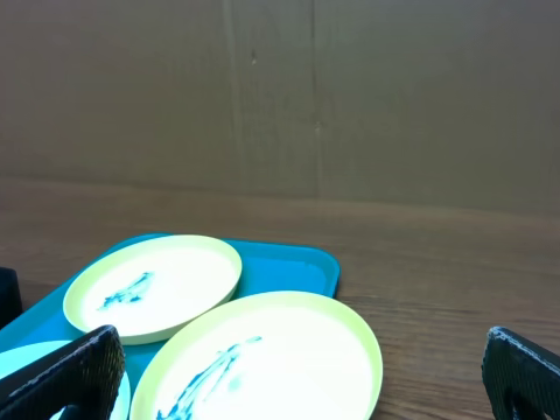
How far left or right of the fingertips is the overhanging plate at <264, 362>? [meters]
0.032 meters to the left.
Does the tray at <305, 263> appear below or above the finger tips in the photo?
Above.
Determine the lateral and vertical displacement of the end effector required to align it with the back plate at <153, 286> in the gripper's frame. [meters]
0.169 meters to the left and 0.186 meters down.
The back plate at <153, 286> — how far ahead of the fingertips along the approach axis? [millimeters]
About 279 millimeters.
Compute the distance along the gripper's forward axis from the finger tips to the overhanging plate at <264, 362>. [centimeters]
About 16.3 centimeters.
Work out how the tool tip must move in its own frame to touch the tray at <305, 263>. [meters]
0.002 meters to the right, 0.181 meters down and 0.321 meters forward.
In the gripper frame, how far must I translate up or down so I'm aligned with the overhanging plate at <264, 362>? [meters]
0.177 meters down.
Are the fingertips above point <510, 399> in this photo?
Yes.
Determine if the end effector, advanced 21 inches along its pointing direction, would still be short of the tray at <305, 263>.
No.
